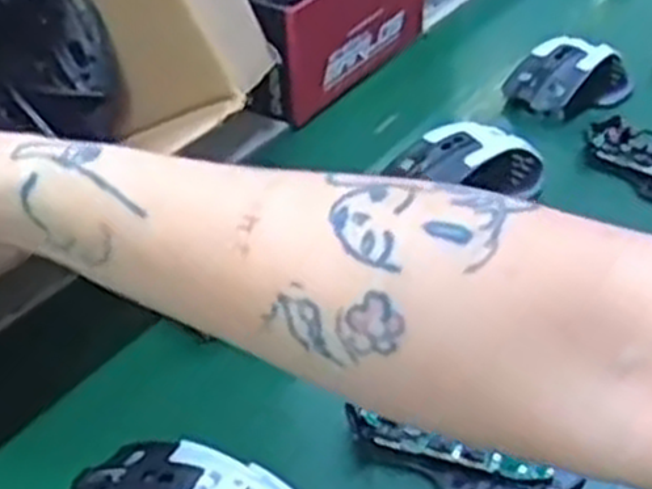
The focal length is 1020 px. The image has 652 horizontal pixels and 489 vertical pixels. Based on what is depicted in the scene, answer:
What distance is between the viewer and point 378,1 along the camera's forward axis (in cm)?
79.7

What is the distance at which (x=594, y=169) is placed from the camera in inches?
27.10

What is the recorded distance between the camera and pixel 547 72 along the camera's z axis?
75.1 cm

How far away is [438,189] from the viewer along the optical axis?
340 millimetres

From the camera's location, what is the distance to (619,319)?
307 mm

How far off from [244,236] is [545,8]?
2.808 ft

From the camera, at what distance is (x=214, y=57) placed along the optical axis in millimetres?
545

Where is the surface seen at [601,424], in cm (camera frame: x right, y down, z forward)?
(8.6, 5.5, 30.6)

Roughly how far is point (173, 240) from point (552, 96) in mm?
449

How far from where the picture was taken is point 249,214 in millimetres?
351

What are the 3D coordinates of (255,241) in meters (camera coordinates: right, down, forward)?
(-0.022, 0.000, 0.346)

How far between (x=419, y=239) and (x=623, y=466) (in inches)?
3.79

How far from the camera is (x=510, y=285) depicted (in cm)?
31.4

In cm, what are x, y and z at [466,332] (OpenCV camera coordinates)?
(4.5, 2.8, 31.9)

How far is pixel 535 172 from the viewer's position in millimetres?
672

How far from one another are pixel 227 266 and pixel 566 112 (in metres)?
0.452
